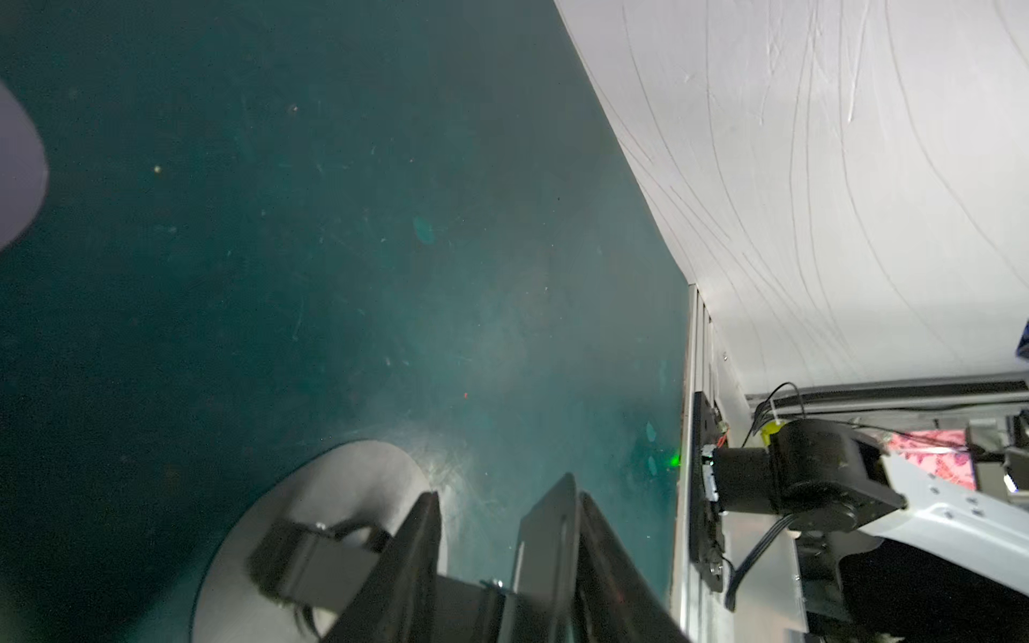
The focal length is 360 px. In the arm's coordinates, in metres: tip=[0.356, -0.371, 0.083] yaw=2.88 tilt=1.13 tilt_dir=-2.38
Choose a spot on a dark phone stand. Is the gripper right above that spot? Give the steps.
Dark phone stand: at (338, 574)
Spot straight below the gripper: (373, 504)
Error right in the picture ≈ -0.020 m
Error up in the picture ≈ -0.016 m
Picture right, in the arm's axes = (cos(yaw), sin(yaw)) = (cos(2.88), sin(2.88)) = (-0.966, 0.259)
Picture up, in the arm's axes = (-sin(yaw), cos(yaw)) = (-0.259, -0.966)
Move = error right × picture right + error up × picture up = -0.020 × (-0.966, 0.259) + (-0.016) × (-0.259, -0.966) = (0.023, 0.010) m
New position = tip + move = (0.356, -0.371) + (0.023, 0.010) = (0.379, -0.361) m
Distance to move = √(0.023² + 0.010²) = 0.025 m
Lined up (within 0.02 m)? 0.025 ≥ 0.02, so no
